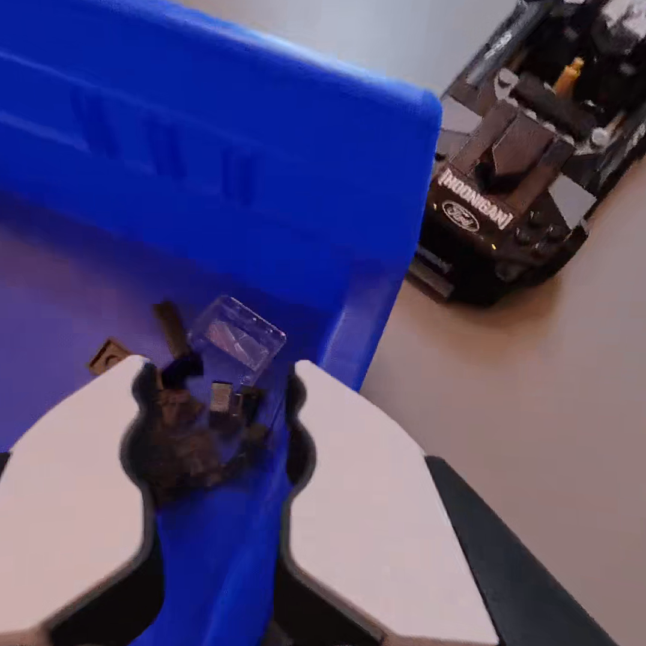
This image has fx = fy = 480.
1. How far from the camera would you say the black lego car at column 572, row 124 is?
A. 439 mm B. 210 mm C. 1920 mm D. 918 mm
B. 210 mm
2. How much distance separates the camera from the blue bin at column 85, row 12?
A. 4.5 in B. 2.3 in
A. 4.5 in
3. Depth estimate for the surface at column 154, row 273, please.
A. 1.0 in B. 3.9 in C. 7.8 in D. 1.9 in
C. 7.8 in
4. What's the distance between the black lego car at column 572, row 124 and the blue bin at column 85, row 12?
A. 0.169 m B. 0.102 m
A. 0.169 m
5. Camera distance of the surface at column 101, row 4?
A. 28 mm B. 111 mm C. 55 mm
B. 111 mm
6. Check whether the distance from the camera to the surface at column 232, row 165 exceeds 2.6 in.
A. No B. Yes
B. Yes
